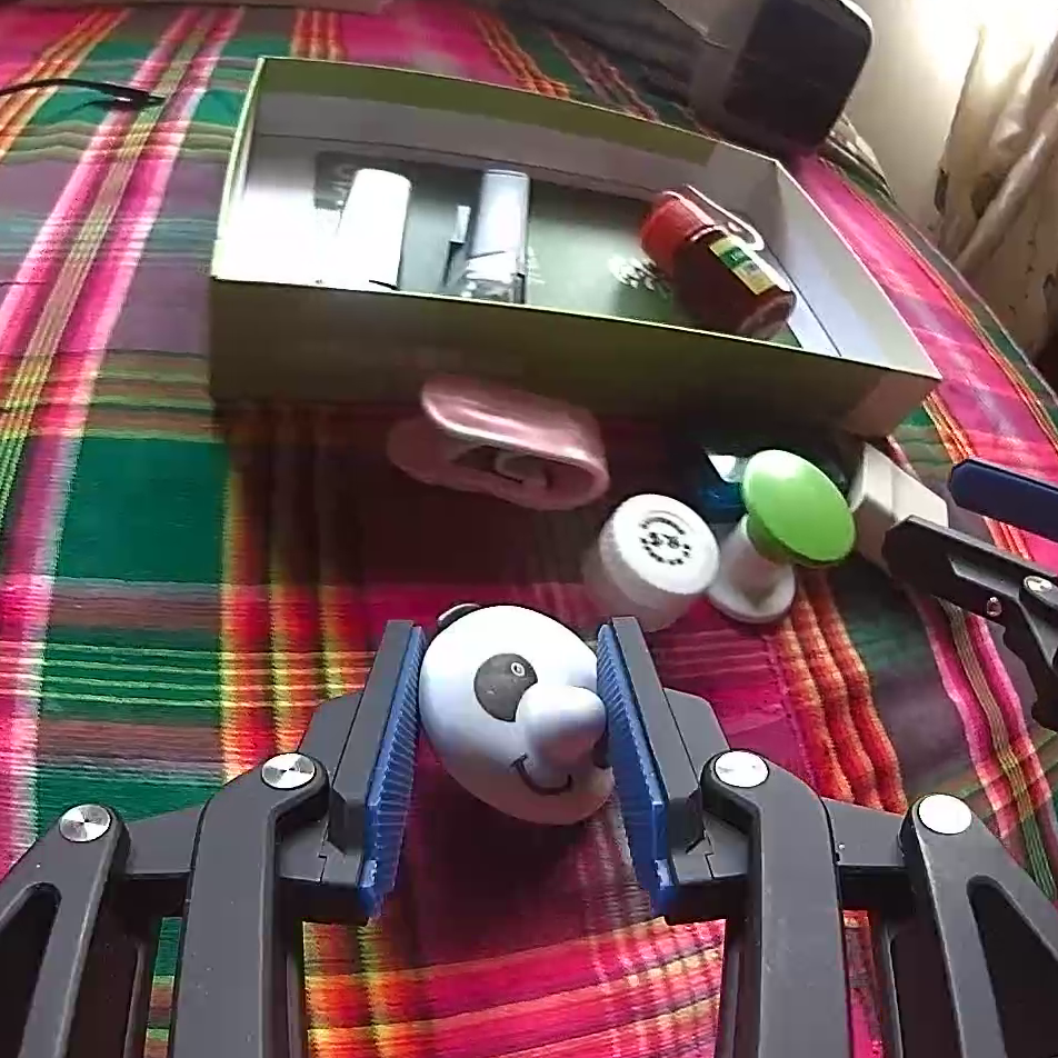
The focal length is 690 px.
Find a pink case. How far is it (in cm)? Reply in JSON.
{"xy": [508, 441], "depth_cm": 14.5}
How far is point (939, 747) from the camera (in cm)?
15.5
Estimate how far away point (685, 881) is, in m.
0.061
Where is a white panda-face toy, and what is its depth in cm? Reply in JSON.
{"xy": [513, 714], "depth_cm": 10.4}
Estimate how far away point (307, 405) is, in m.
0.162
